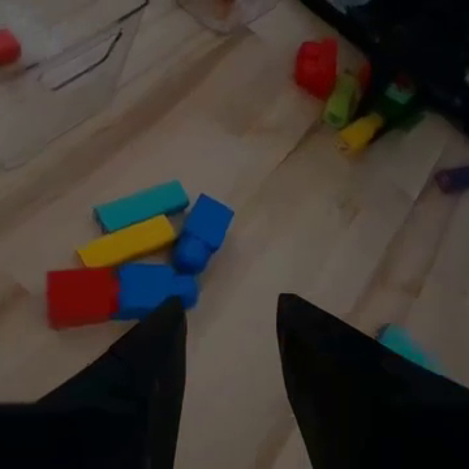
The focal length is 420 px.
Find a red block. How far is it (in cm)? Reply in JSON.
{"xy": [84, 288], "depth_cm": 27.9}
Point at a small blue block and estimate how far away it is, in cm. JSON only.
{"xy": [209, 216], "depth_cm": 33.0}
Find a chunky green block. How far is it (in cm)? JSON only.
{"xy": [162, 199], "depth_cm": 34.5}
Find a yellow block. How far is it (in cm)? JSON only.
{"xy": [142, 239], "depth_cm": 32.3}
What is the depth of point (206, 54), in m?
0.458
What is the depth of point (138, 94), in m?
0.404
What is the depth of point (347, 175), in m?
0.445
